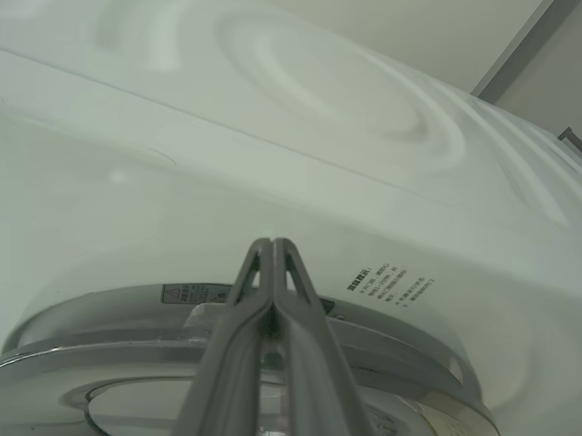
Operator: Find the distance between the spot at pixel [551, 45] and the camera. Report lengths in inches. Answer in JSON.
Robot: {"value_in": 28.8}
Operator: What margin of depth does the spot at pixel [509, 321] have over the washing machine door at [119, 335] (inches)? Answer in JSON.
Robot: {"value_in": 2.2}
Operator: What's the z-distance of the spot at pixel [406, 374] from the camera (inches)? Answer in JSON.
Robot: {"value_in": 7.7}
Operator: Quick one: depth of the spot at pixel [187, 227] (inches)? Answer in JSON.
Robot: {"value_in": 6.7}
